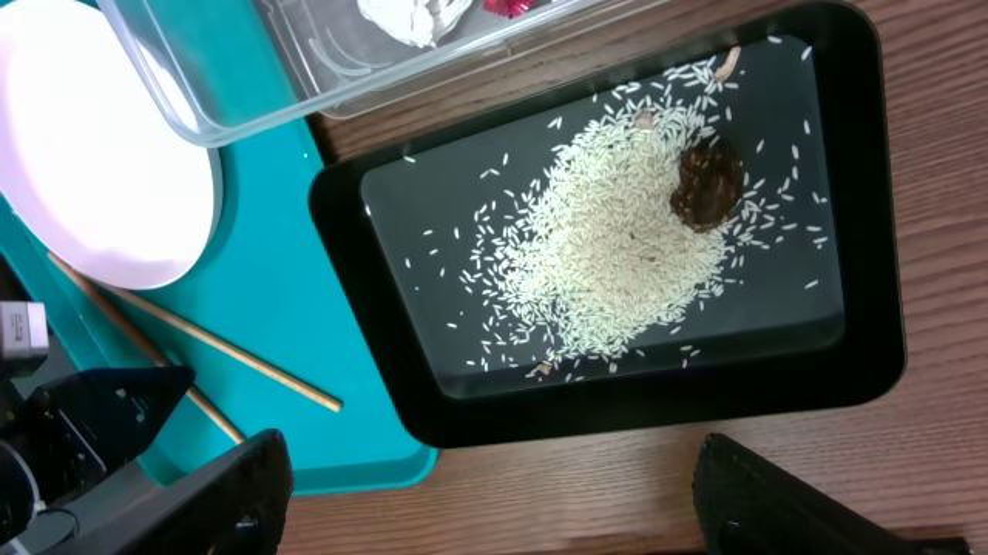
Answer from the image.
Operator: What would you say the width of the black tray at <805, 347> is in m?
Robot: Looks like 0.197m.
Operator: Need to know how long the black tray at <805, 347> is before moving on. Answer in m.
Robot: Looks like 0.277m.
